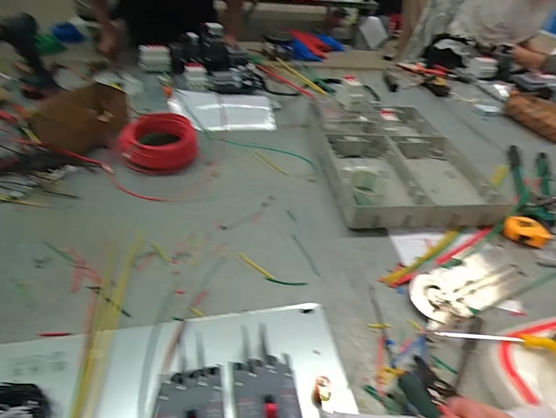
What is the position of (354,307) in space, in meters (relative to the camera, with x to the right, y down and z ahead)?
(0.127, 0.164, 0.595)

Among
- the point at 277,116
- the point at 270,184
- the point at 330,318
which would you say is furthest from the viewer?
the point at 277,116

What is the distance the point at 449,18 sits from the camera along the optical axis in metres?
1.848

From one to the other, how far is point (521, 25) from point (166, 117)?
1586mm

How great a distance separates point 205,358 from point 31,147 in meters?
0.710

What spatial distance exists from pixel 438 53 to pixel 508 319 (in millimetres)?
1560

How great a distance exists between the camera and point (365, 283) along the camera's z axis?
63.9 centimetres

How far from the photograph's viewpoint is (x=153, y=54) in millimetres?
1264

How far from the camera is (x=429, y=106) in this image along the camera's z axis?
4.144ft

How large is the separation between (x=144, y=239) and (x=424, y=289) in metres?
0.515

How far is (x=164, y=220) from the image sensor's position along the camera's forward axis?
0.736m

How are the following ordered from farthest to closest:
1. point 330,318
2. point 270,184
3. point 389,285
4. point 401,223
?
point 270,184 → point 401,223 → point 389,285 → point 330,318

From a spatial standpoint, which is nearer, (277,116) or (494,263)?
(494,263)

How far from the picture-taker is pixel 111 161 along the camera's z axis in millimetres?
851

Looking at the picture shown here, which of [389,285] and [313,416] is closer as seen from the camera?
[313,416]

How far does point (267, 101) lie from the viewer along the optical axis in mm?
1146

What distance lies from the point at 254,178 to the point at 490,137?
0.775 m

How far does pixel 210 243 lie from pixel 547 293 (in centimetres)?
63.8

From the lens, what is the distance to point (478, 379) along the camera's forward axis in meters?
0.514

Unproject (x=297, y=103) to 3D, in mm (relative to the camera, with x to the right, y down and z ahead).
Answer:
(65, -357, 1204)

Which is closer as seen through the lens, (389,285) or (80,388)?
(80,388)

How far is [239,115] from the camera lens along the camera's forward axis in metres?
1.094

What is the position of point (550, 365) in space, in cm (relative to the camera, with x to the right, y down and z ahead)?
(36.3, 20.8, 47.4)
